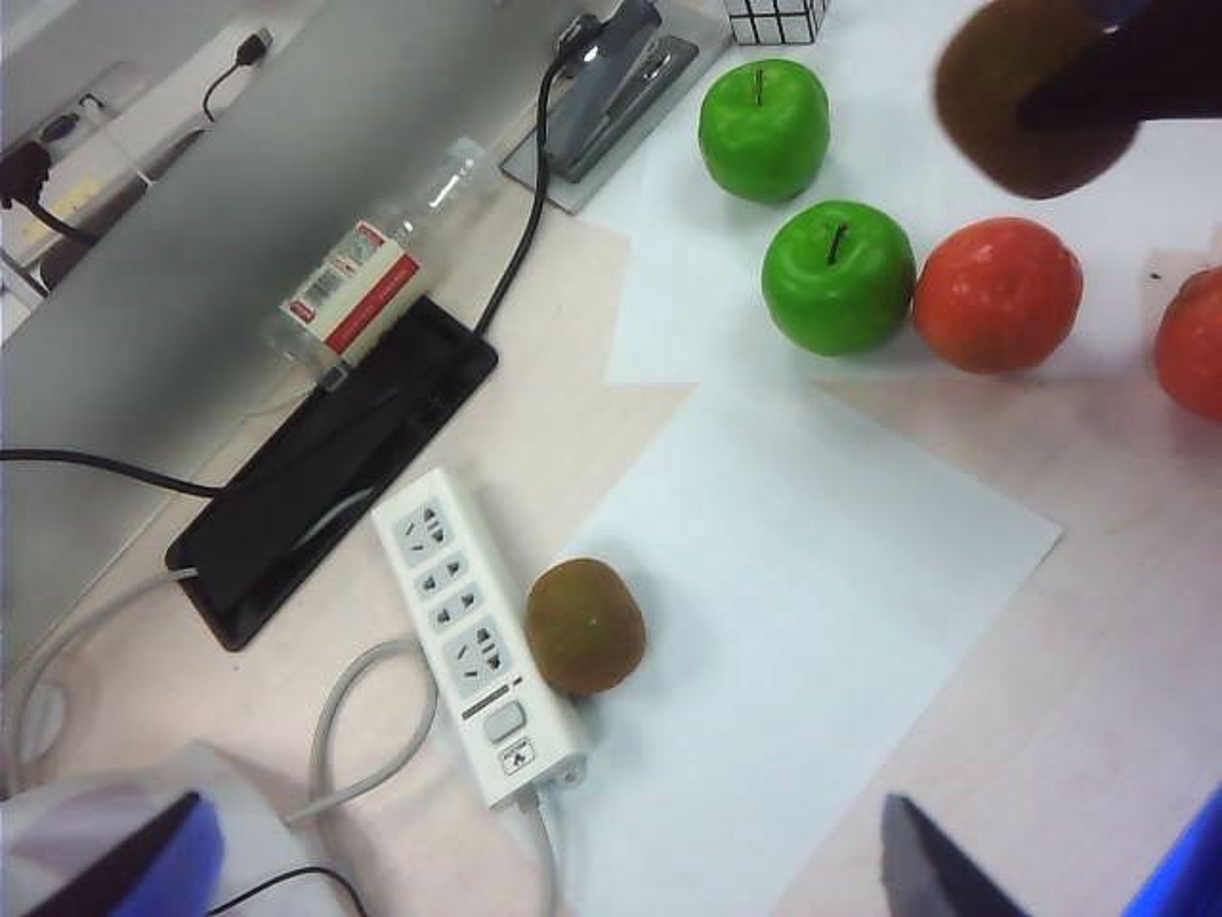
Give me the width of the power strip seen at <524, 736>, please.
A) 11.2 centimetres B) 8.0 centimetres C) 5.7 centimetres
C) 5.7 centimetres
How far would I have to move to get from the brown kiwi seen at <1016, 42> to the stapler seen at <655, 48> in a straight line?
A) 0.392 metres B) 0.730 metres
A) 0.392 metres
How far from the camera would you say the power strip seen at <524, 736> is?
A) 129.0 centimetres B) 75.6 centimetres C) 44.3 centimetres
C) 44.3 centimetres
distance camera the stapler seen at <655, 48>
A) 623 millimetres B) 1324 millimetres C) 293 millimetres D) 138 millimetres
A) 623 millimetres
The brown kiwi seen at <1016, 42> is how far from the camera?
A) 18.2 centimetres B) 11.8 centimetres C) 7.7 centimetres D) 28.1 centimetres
D) 28.1 centimetres
